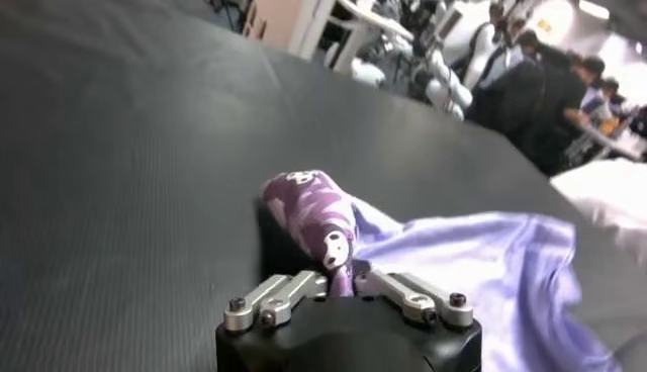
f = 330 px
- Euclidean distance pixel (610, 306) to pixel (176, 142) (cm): 56.6
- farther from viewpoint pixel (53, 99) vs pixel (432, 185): pixel (432, 185)
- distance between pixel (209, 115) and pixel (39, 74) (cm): 13.5
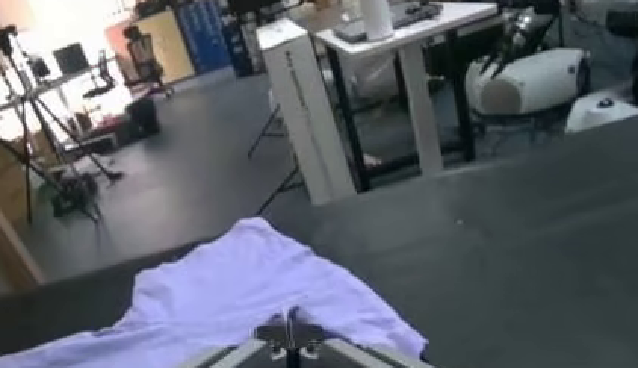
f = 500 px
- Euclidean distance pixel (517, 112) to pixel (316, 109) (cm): 169.1
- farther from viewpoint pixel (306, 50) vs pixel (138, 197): pixel (138, 197)
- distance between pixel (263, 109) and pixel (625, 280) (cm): 421.5
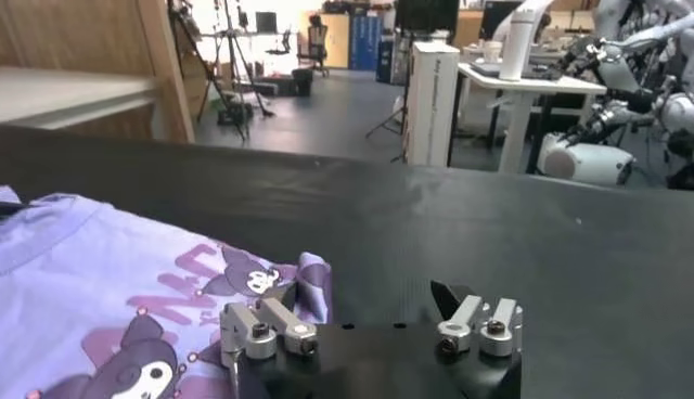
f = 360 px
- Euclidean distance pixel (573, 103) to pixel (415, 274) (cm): 357.6
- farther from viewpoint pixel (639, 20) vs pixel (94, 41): pixel (639, 20)
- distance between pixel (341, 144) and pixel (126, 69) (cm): 196.8
